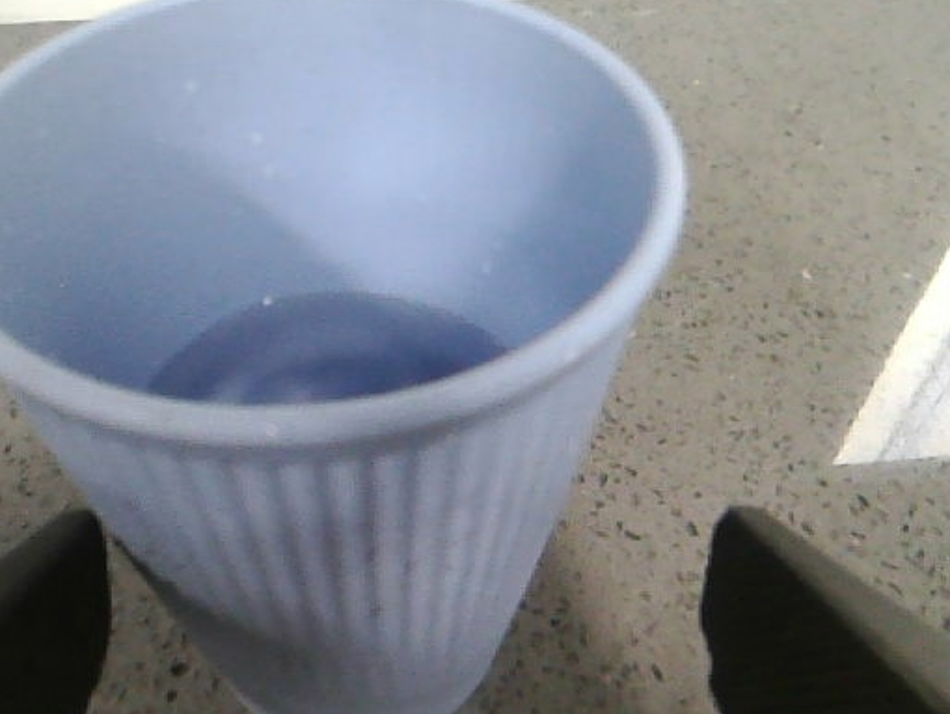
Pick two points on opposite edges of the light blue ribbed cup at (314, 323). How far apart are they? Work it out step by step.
Real size ≈ 7.9 cm
Opposite edges: (90, 499), (634, 72)
Apparent size = √((634 - 90)² + (499 - 72)²) = 692 px
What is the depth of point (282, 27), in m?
0.13
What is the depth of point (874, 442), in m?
0.21
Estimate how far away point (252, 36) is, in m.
0.13
